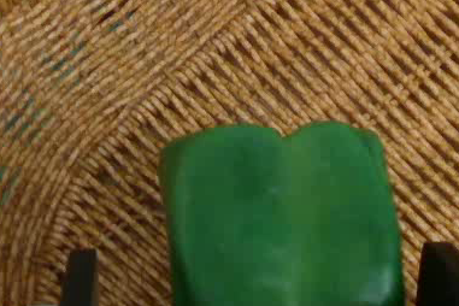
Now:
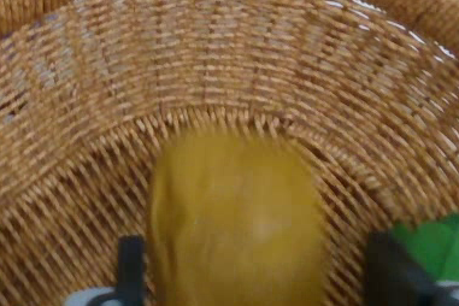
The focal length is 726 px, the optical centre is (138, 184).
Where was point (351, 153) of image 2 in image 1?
out of view
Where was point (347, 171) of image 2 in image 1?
out of view
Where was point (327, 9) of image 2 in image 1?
out of view
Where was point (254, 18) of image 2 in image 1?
out of view
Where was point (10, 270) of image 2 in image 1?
[263, 77]
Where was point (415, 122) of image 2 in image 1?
out of view
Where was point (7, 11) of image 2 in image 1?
out of view
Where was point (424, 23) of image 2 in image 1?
out of view
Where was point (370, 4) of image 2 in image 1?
out of view
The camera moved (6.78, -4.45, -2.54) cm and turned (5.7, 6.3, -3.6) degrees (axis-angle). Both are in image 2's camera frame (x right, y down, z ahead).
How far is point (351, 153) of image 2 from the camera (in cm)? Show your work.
Same point in image 1: out of view, so can't triangulate
Depth by eye ≈ 31.0 cm
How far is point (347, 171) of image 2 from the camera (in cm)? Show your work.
Same point in image 1: out of view, so can't triangulate
Depth by eye ≈ 30.8 cm
